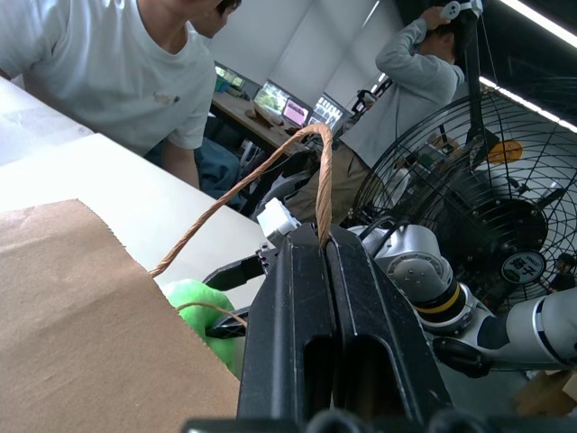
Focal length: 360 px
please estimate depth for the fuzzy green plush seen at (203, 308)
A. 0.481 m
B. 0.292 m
B
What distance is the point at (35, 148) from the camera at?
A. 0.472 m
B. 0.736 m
A
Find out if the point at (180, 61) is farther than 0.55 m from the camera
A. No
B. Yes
B
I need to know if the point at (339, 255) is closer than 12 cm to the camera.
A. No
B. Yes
B
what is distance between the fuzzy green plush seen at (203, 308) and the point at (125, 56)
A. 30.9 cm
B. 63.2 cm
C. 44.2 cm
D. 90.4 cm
B
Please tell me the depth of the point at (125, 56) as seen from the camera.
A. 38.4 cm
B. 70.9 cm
B
